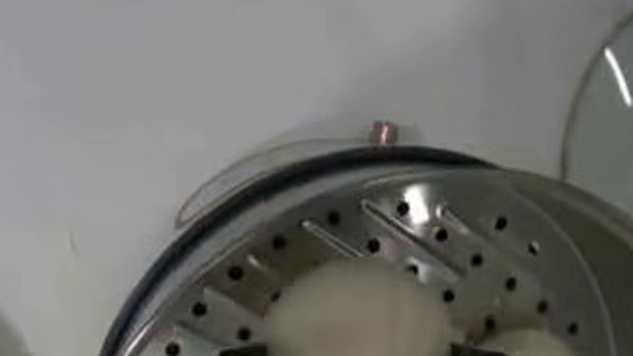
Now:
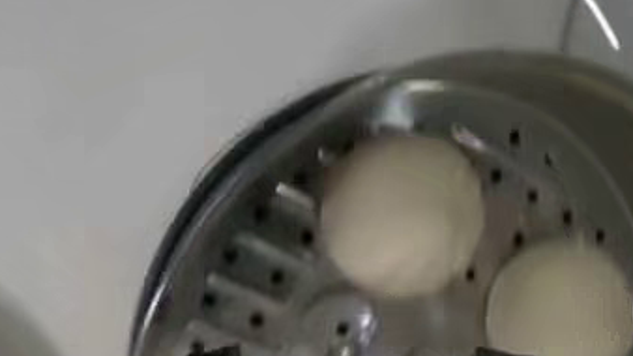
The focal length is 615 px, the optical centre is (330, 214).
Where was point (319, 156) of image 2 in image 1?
[304, 225]
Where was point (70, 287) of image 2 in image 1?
[46, 292]
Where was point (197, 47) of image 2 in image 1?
[204, 71]
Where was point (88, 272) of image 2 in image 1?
[67, 279]
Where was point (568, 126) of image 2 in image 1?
[556, 220]
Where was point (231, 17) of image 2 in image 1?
[242, 45]
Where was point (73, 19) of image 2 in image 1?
[83, 28]
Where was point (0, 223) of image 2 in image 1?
out of view
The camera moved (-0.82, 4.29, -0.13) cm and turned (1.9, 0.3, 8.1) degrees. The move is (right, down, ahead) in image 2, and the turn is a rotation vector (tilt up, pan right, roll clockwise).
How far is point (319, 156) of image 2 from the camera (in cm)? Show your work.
In image 1: (304, 225)
Lens distortion: small
Corrected for the turn = (304, 225) rotated by (-1.9, -0.3, -8.1) degrees = (304, 249)
Disparity in y = 249 − 156 = 93 px
Pixels from centre = 249 − 214 = 35 px
Depth = (focal length × move down − pixels from centre × move ahead) / disparity = (615 × 4.29 − 35 × (-0.13)) / 93 = (2638.35 − (-4.55)) / 93 = 2642.9 / 93 = 28.4 cm
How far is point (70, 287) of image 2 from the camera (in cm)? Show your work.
In image 1: (46, 292)
Lens distortion: small
Corrected for the turn = (46, 292) rotated by (-1.9, -0.3, -8.1) degrees = (56, 353)
Disparity in y = 353 − 287 = 66 px
Pixels from centre = 353 − 214 = 139 px
Depth = (focal length × move down − pixels from centre × move ahead) / disparity = (615 × 4.29 − 139 × (-0.13)) / 66 = (2638.35 − (-18.07)) / 66 = 2656.42 / 66 = 40.2 cm
